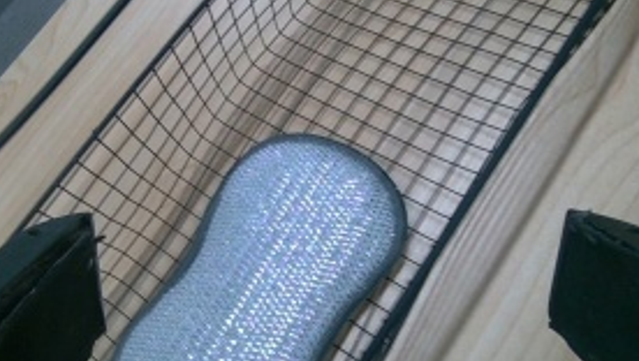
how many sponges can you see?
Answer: just one
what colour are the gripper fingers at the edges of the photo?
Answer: black or very dark
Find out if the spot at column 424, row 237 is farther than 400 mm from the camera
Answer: No
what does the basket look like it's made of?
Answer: it looks like it's made of thin metal wire mesh.
